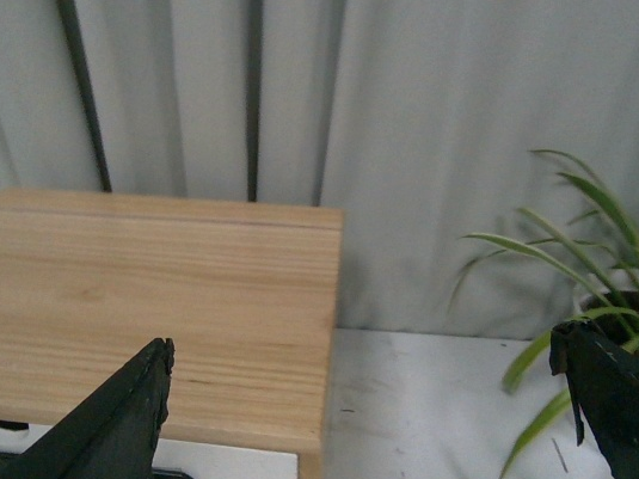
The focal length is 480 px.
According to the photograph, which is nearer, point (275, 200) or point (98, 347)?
point (98, 347)

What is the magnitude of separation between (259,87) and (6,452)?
346 mm

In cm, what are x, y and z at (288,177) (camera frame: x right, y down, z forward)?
(-3.3, -6.5, 49.5)

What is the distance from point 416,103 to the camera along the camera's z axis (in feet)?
1.50

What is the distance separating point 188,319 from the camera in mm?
306

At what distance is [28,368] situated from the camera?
26.1 centimetres

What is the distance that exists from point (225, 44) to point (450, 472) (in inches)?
17.75

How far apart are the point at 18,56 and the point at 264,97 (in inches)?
9.18

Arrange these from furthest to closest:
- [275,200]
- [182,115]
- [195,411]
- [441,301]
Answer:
[441,301] > [275,200] > [182,115] > [195,411]

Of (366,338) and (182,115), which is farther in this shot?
(366,338)

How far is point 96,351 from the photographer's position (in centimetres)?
27.5

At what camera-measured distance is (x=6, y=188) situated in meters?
0.50

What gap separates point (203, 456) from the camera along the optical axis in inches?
9.49

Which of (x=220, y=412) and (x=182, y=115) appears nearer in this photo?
(x=220, y=412)

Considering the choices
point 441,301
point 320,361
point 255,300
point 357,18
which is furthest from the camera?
point 441,301

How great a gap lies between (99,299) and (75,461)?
0.922 ft

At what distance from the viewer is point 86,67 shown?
456 mm

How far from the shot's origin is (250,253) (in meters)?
0.39

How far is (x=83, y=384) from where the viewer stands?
0.25 meters

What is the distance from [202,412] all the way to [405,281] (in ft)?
1.24

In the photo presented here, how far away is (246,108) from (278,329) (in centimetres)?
24.5

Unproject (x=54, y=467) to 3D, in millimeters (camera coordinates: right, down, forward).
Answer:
(-37, 32, 65)

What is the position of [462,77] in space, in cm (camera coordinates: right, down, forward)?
(13.3, -15.2, 44.4)
